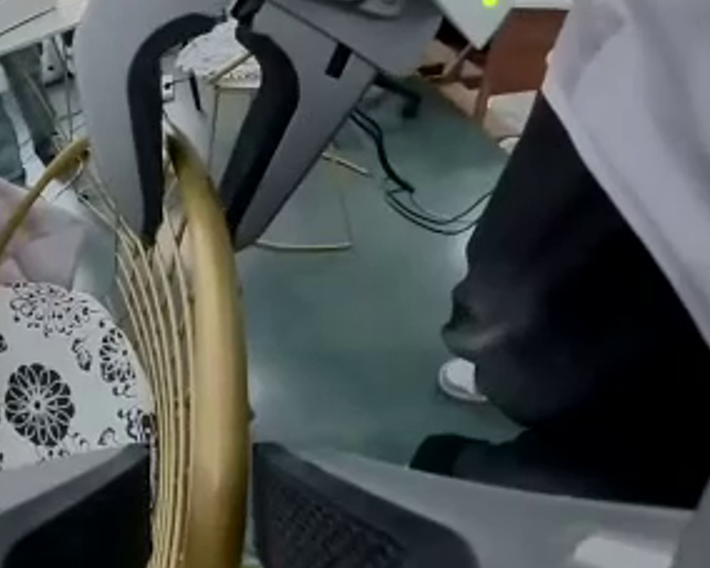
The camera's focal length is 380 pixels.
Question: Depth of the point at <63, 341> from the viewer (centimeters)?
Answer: about 31.7 centimeters

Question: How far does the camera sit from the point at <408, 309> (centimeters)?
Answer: about 98.8 centimeters

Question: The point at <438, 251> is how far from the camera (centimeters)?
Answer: about 110.5 centimeters

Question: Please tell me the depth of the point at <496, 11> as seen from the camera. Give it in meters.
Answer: about 0.090 meters

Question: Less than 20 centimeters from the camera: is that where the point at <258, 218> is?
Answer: yep

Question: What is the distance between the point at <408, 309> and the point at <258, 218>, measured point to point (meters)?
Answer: about 0.862 meters

